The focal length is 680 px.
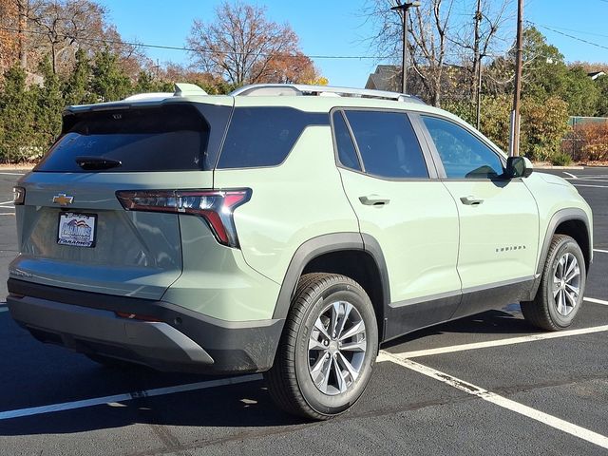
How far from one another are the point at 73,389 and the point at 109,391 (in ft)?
0.87

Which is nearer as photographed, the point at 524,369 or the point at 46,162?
the point at 46,162

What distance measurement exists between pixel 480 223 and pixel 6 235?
9.40 m

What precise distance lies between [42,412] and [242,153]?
203cm

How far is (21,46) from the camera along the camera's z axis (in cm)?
4347

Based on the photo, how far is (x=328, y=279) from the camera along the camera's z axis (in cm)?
388

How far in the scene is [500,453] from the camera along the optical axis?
358cm

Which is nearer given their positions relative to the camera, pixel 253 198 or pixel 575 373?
pixel 253 198

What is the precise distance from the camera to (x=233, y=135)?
12.0 feet

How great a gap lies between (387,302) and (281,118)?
1.32 meters

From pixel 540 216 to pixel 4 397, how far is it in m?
4.19

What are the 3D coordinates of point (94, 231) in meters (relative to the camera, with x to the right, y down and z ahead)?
(-1.13, 0.02, 3.68)

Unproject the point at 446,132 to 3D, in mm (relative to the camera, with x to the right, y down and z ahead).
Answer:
(1073, -716, 5098)

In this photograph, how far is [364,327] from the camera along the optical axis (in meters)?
4.12

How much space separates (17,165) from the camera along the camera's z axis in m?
33.1

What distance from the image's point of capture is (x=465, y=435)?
3.79 meters

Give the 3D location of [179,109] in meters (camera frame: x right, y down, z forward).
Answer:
(-0.67, -0.63, 3.64)

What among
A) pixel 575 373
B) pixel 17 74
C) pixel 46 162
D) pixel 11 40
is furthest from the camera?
pixel 11 40

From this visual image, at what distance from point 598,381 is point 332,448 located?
7.20 ft

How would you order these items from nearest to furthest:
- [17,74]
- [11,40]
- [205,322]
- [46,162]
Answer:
[205,322] < [46,162] < [17,74] < [11,40]

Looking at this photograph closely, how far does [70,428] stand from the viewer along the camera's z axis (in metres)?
3.88

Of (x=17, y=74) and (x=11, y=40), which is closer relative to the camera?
(x=17, y=74)

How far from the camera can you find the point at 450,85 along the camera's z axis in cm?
4109
